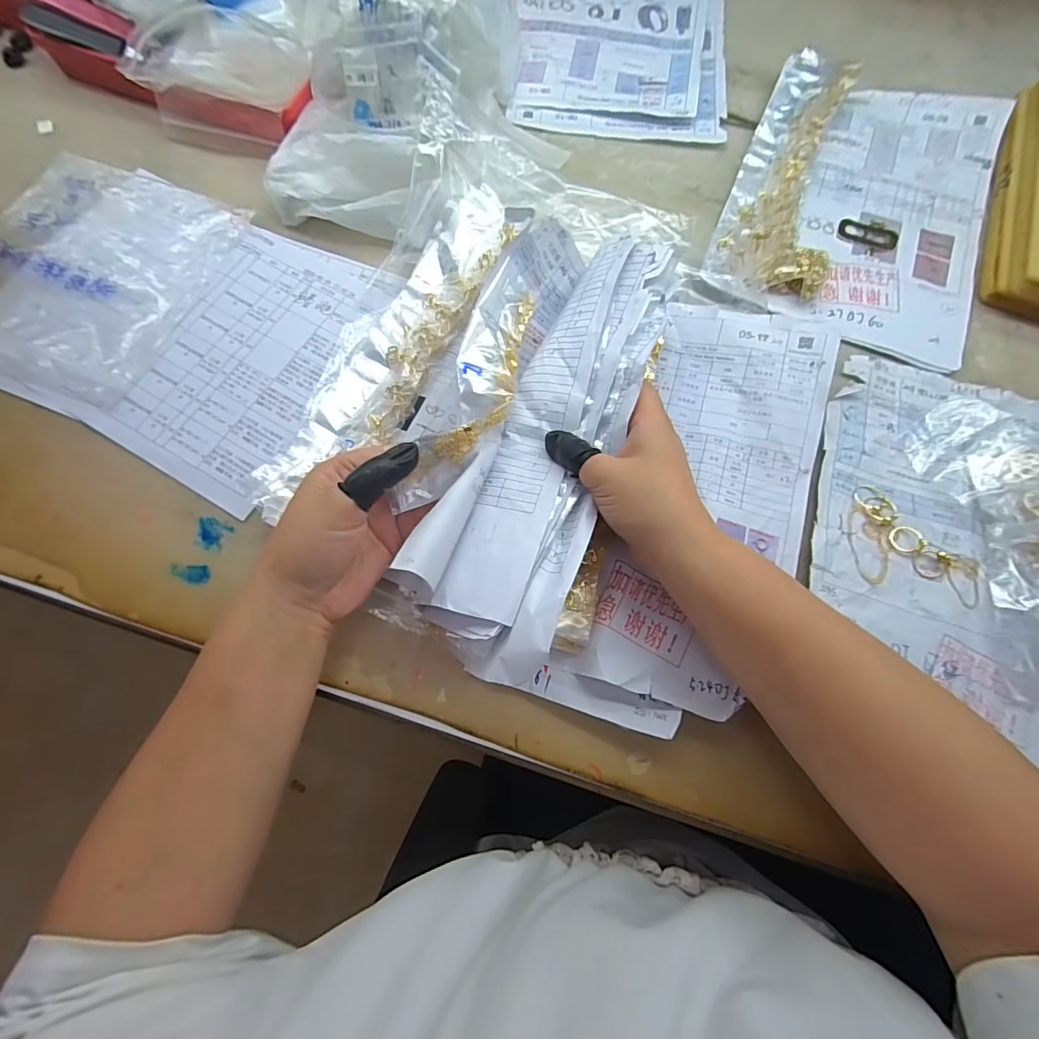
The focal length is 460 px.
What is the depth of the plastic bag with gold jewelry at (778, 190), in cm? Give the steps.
Opposite edges: (833, 62), (760, 295)
Actual span ~ 21.5 cm
Apparent span = sqrt((833 - 760)**2 + (295 - 62)**2) = 244 px
Distance from the camera = focal length * actual span / apparent span = 460 * 21.5 / 244 = 40.5 cm
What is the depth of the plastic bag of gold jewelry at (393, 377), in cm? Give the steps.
Opposite edges: (485, 188), (273, 525)
Actual span ~ 30.0 cm
Apparent span = sqrt((485 - 273)**2 + (525 - 188)**2) = 398 px
Distance from the camera = focal length * actual span / apparent span = 460 * 30.0 / 398 = 34.7 cm
